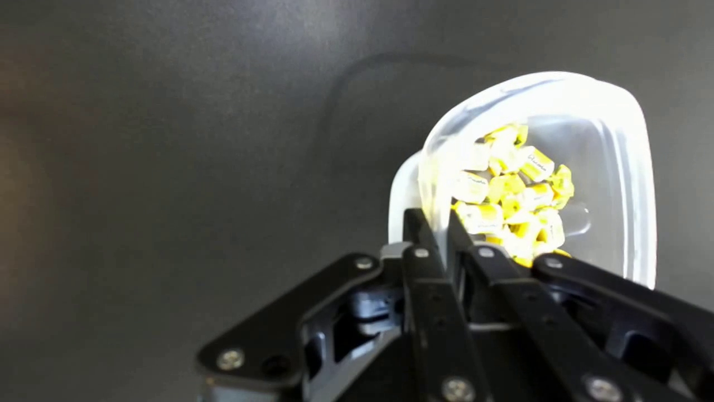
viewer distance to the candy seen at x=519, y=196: 20.3 cm
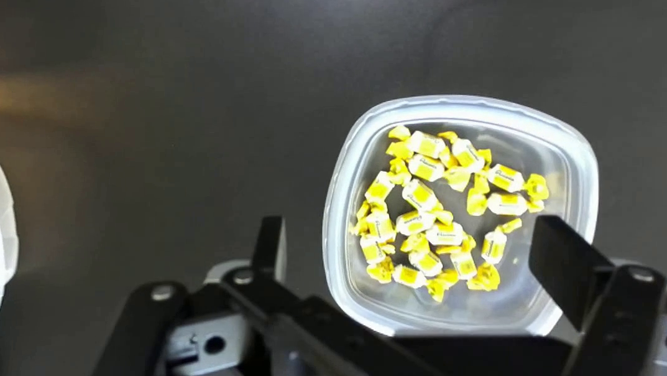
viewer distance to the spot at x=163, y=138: 37.0 cm
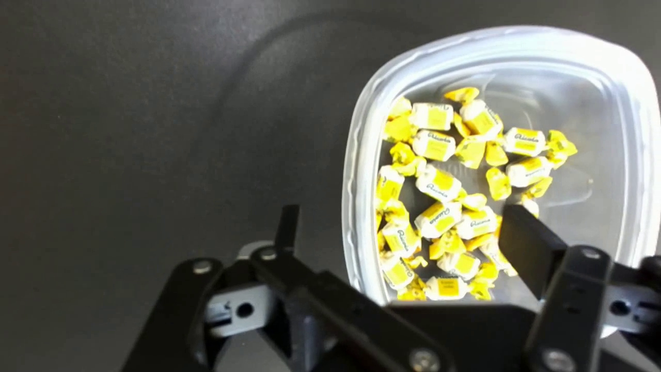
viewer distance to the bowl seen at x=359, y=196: 17.6 cm
